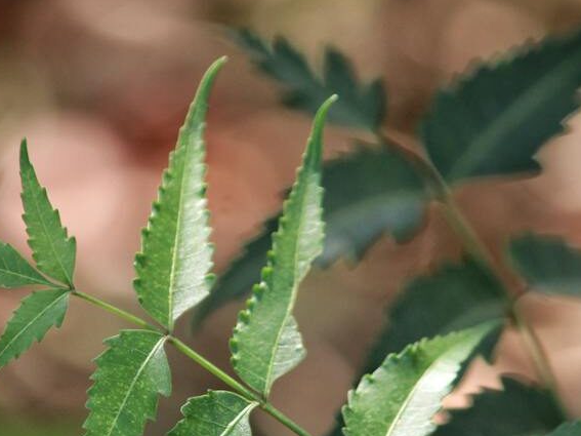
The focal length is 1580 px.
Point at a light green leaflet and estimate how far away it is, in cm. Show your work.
Location: (283, 278)
Edge pixels: (254, 387), (332, 97)
Size in pixels = sqrt((332 - 254)**2 + (387 - 97)**2) = 300 px
Real size ~ 5.0 cm
Depth = focal length * real size / size in pixels = 1580 * 5.0 / 300 = 26.3 cm
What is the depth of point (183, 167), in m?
0.258
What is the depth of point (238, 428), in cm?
26.1
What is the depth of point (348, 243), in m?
0.344
